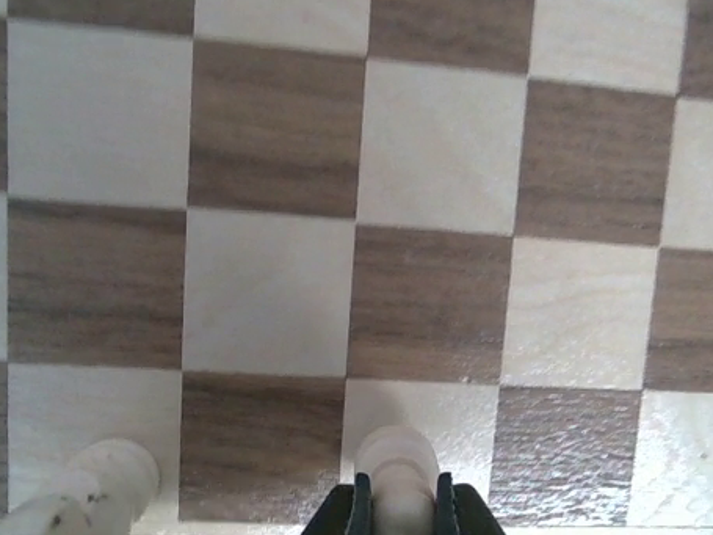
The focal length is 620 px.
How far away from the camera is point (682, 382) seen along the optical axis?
12.2 centimetres

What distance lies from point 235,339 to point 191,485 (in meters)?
0.030

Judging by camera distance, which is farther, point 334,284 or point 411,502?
point 334,284

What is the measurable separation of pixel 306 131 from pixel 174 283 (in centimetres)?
3.7

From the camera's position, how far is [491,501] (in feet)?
0.398

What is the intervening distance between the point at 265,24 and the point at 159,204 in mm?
37

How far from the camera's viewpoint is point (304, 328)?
0.117 m

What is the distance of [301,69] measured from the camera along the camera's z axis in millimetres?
114

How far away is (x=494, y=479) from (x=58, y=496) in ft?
0.256

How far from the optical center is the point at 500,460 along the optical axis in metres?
0.121

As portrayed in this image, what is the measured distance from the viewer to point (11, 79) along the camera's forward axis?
4.38 inches

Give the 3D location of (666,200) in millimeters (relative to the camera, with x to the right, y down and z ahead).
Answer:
(62, -13, 119)

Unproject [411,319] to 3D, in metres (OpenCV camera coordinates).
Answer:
(0.011, 0.010, 0.118)

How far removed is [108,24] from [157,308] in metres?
0.050

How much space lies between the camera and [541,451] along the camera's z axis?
0.397 ft

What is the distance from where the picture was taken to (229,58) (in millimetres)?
113

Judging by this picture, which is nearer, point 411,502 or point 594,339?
point 411,502

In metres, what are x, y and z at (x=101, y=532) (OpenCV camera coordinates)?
(-0.038, 0.039, 0.092)

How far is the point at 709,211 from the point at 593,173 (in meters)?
0.026

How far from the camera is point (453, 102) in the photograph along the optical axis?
116 mm
